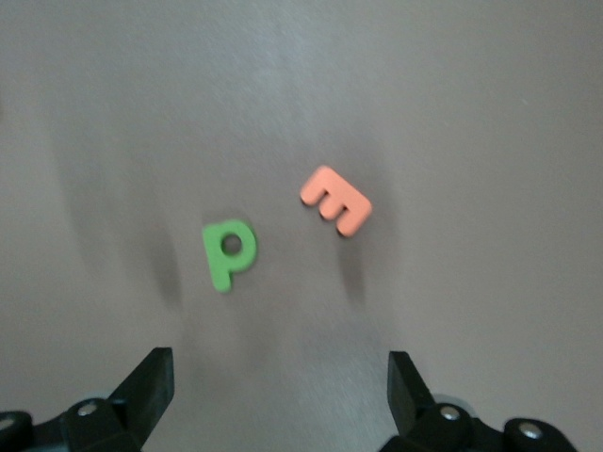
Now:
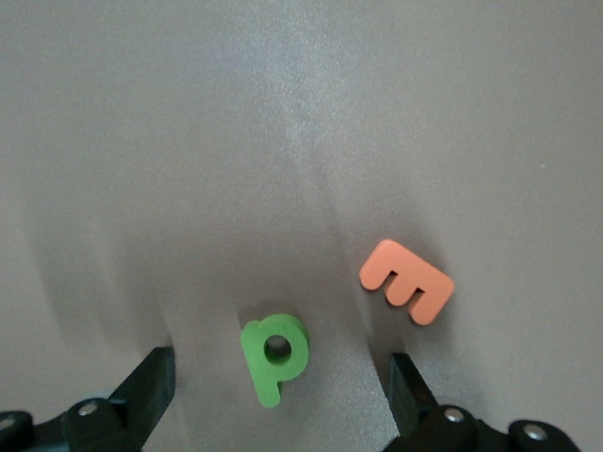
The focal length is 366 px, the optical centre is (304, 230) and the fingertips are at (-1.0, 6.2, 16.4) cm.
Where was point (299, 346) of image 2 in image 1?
[249, 243]
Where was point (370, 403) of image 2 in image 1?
[301, 298]
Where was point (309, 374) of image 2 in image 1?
[256, 270]
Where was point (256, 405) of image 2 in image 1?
[210, 287]
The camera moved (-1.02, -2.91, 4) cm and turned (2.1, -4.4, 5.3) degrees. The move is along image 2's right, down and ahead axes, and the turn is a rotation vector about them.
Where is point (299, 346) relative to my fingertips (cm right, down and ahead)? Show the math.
In image 1: (249, 243)
Lens distortion: small
Corrected for the turn = (249, 243) rotated by (-2.1, 4.4, -5.3) degrees = (279, 260)
Shift in y = 260 − 346 = -86 px
Pixels from centre = 260 − 230 = 30 px
Depth = (focal length × move down − pixels from centre × move ahead) / shift = (366 × (-2.91) − 30 × 4) / (-86) = (-1065.06 − 120) / (-86) = -1185.06 / (-86) = 13.8 cm
Right of the camera = (x − centre x) × depth / focal length = (299 − 304) × 13.8 / 366 = -0.2 cm
Down from the camera = (y − centre y) × depth / focal length = (346 − 230) × 13.8 / 366 = 4.4 cm
From the fingertips = (right, down, depth) − fingertips = (-0.2, 4.4, 13.8) − (-1.0, 6.2, 16.4) = (0.8, -1.8, -2.6) cm
Would closing now pinch that exact spot? no
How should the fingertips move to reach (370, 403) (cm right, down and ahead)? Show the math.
In image 1: (301, 298)
Lens distortion: small
Corrected for the turn = (301, 298) rotated by (-2.1, 4.4, -5.3) degrees = (336, 311)
Shift in y = 311 − 403 = -92 px
Pixels from centre = 311 − 230 = 81 px
Depth = (focal length × move down − pixels from centre × move ahead) / shift = (366 × (-2.91) − 81 × 4) / (-92) = (-1065.06 − 324) / (-92) = -1389.06 / (-92) = 15.1 cm
Right of the camera = (x − centre x) × depth / focal length = (370 − 304) × 15.1 / 366 = 2.7 cm
Down from the camera = (y − centre y) × depth / focal length = (403 − 230) × 15.1 / 366 = 7.1 cm
From the fingertips = (right, down, depth) − fingertips = (2.7, 7.1, 15.1) − (-1.0, 6.2, 16.4) = (3.7, 0.9, -1.3) cm
Would closing now pinch that exact spot? maybe
